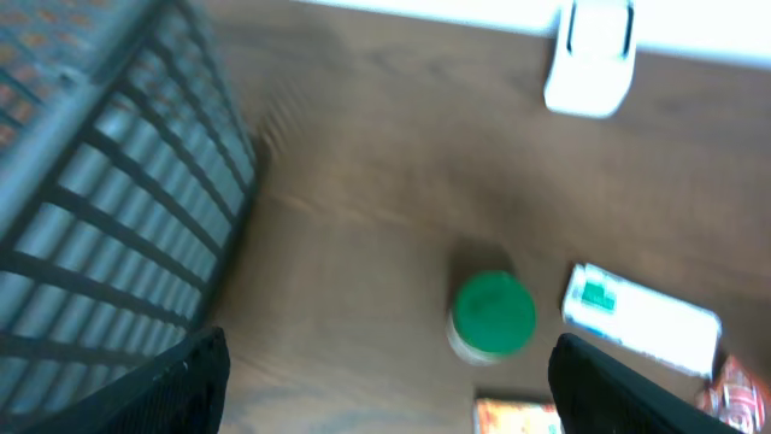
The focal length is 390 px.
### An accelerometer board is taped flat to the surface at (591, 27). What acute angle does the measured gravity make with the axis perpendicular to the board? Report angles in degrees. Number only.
20

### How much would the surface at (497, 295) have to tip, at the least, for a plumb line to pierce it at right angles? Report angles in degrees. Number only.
1

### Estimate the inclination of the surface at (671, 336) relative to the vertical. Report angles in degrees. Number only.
82

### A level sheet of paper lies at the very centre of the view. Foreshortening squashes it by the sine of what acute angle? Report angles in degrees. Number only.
66

